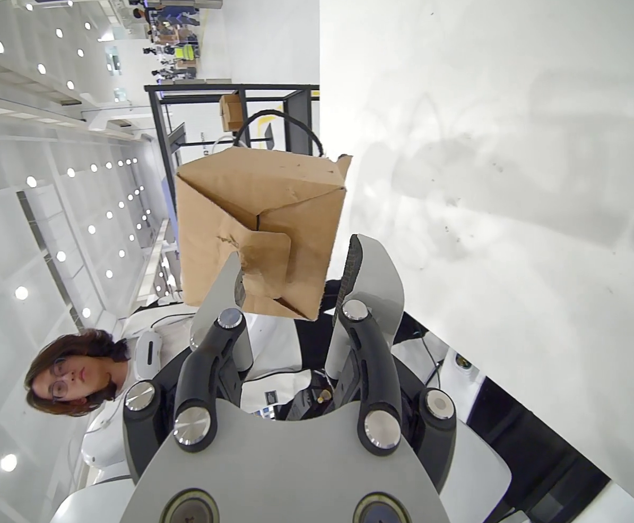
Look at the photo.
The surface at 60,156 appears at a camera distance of 4.06m.
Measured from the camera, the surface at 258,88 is 1.17m away.
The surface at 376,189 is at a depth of 0.45m.
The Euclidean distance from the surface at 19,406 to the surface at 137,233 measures 3.70m.
